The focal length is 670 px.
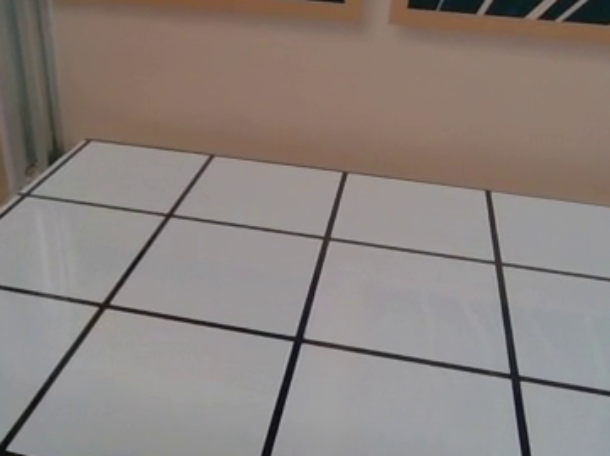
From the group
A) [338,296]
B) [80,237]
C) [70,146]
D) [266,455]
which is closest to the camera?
[266,455]

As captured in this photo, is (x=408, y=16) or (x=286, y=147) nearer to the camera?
(x=408, y=16)

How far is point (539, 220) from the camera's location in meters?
0.446

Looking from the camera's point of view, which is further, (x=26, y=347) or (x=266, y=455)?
(x=26, y=347)

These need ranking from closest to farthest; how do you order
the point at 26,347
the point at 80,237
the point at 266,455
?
the point at 266,455, the point at 26,347, the point at 80,237

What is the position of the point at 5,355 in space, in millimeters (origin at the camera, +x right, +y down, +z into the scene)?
(-137, 58, 294)

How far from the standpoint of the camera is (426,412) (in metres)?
0.284

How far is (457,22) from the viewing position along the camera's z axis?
453 millimetres

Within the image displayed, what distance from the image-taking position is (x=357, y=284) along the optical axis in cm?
36.7

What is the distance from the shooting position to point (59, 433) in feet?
0.840

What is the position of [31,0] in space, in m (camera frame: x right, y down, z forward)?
(-0.192, -0.160, 0.462)

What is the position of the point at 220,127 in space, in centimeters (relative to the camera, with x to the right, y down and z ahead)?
(-6.5, -7.6, 50.7)

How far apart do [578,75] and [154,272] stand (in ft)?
0.997

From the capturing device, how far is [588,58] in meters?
0.452

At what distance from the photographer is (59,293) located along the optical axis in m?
0.339

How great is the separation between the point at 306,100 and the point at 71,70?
18.1 centimetres

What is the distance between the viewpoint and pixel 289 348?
31.4 centimetres

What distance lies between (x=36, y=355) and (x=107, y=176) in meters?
0.192

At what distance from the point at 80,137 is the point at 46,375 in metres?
0.287

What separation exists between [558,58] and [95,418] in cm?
36.5

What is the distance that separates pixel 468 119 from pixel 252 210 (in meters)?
0.167

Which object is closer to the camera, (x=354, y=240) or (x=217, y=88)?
(x=354, y=240)

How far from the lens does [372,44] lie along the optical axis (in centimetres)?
46.6
